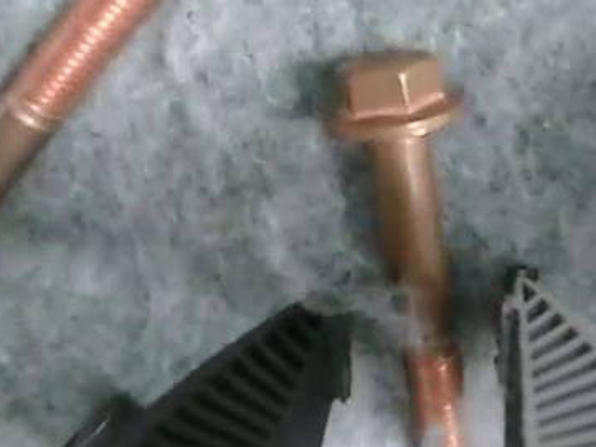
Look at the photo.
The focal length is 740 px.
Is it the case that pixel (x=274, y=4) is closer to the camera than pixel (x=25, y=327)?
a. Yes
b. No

a

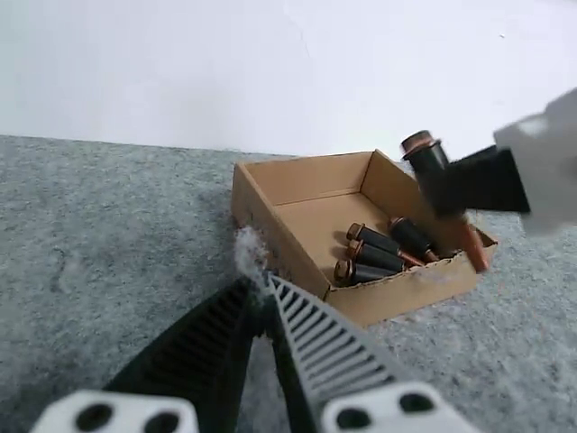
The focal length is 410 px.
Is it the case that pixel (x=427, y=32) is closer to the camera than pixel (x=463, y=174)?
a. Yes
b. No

b

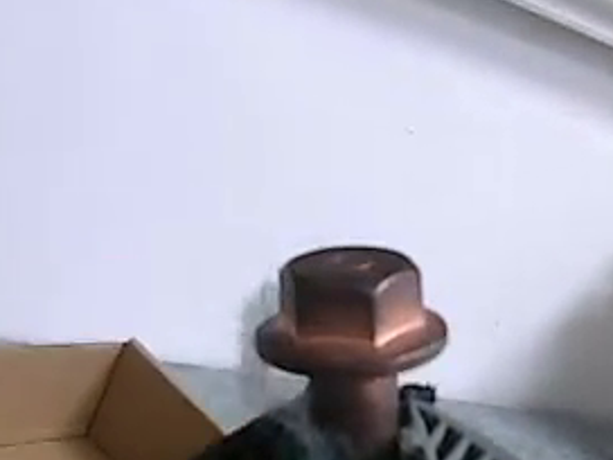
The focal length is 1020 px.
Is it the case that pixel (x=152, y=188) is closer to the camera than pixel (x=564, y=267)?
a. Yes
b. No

a

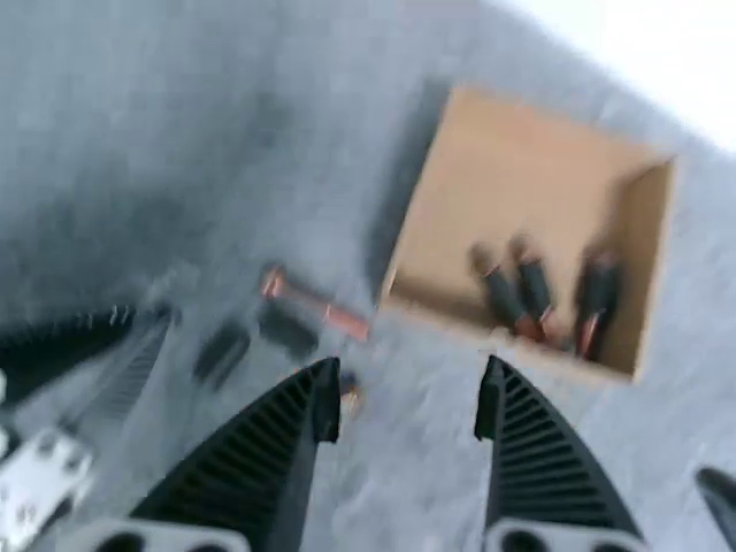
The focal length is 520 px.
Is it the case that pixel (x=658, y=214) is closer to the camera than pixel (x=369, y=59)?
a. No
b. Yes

b

